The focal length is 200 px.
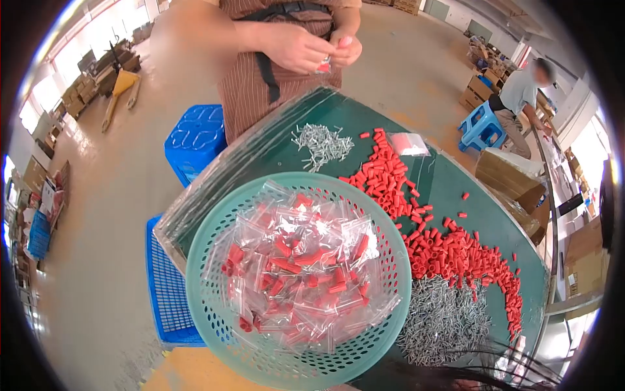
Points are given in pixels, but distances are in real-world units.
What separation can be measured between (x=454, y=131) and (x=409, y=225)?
10.447 ft

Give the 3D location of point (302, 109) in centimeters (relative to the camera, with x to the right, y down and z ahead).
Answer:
(-2.3, -23.4, 45.6)

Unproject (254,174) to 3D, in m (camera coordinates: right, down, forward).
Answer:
(-0.110, -0.057, 0.370)

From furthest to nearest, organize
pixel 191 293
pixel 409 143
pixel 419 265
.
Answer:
pixel 409 143
pixel 419 265
pixel 191 293

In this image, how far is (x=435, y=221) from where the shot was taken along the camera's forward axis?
36.1 cm

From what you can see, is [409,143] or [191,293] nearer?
[191,293]

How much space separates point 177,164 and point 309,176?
697 millimetres

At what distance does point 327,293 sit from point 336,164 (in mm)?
253

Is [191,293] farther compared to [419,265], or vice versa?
[419,265]

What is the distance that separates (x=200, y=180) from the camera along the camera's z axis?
354mm

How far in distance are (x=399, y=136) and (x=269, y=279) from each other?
0.42 metres

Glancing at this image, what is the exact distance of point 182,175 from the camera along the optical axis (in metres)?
0.73

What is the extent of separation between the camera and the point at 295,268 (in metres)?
0.23

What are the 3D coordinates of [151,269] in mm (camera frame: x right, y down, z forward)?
(-714, 292, 642)

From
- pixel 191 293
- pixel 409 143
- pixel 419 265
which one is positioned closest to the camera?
pixel 191 293

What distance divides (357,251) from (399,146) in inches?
11.54

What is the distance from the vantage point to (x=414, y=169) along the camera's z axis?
0.41m

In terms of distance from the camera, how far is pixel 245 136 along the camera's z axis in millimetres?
412

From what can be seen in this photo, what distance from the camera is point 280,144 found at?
403 mm

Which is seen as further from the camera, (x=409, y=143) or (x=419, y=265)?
(x=409, y=143)

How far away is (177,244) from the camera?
0.982 feet

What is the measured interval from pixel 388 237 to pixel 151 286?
3.038ft

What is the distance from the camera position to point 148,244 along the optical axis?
0.66 meters
